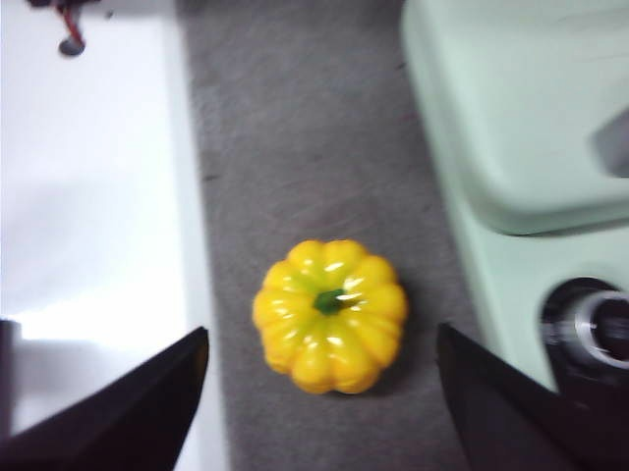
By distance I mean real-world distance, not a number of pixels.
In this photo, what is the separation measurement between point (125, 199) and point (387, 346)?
20.0 centimetres

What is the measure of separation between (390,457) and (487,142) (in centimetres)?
17.4

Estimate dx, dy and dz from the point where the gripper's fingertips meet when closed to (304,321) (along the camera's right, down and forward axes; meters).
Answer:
(-0.010, 0.013, 0.095)

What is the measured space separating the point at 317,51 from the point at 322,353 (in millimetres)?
223

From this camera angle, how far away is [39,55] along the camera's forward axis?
1.099 feet

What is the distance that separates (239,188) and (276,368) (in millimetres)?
127

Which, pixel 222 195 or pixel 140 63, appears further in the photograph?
pixel 140 63

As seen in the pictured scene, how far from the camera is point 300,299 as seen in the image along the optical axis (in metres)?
0.222

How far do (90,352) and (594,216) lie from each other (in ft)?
0.933

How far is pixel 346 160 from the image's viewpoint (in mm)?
300

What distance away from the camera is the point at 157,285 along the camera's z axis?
281mm

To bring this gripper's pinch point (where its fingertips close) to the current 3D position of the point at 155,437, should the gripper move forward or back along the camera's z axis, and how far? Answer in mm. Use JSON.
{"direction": "back", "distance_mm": 31}

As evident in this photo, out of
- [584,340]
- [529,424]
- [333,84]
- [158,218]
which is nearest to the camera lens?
[529,424]

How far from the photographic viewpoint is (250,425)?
254mm

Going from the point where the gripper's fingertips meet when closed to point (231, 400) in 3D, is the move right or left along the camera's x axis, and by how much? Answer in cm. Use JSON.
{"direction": "left", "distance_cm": 5.4}

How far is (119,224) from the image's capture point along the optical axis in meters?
0.294

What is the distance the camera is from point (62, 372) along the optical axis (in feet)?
0.875

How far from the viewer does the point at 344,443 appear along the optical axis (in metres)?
0.248

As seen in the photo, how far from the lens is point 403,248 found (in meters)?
0.280

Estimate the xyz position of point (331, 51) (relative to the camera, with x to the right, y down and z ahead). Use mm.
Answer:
(7, -134, 326)

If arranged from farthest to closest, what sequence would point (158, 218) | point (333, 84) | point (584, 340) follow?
point (333, 84)
point (158, 218)
point (584, 340)

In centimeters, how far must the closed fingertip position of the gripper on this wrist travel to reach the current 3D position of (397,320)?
10.6

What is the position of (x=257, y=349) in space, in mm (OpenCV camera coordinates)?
(-39, 70, 266)

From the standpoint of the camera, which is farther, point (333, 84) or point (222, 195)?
point (333, 84)

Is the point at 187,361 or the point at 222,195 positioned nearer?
the point at 187,361

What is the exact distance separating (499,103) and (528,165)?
3.3 centimetres

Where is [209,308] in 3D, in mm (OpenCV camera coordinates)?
(-70, 46, 275)
